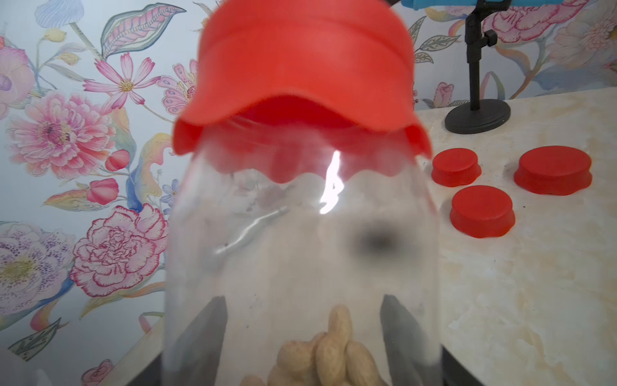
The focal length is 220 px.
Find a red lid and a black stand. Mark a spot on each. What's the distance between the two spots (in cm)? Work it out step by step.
Red lid: pixel (480, 213), depth ~ 28.6 cm
Black stand: pixel (478, 115), depth ~ 45.5 cm
Gap in the image plane ~ 21.9 cm
Depth gap = 45.5 - 28.6 = 16.9 cm
Distance = sqrt(gap in the image plane**2 + depth gap**2) = sqrt(21.9**2 + 16.9**2) = 27.7 cm
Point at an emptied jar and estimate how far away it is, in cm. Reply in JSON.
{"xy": [339, 295], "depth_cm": 19.2}
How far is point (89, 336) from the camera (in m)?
0.372
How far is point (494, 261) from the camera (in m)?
0.265
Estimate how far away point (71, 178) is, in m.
0.337
